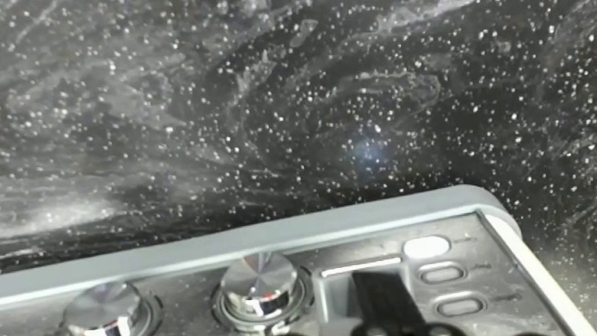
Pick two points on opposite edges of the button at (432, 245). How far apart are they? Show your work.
True span ≈ 1.9 cm
Edge pixels: (403, 251), (449, 243)
Apparent span = √((449 − 403)² + (251 − 243)²) = 47 px
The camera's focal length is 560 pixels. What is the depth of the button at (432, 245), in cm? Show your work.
Distance from the camera = focal length × true span / apparent span = 560 × 1.9 / 47 = 22.6 cm
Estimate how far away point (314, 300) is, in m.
0.197
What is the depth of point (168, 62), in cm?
20.7
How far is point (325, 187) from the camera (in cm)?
24.2
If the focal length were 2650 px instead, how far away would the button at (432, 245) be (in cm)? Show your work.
Distance from the camera = focal length × true span / apparent span = 2650 × 1.9 / 47 = 107.1 cm
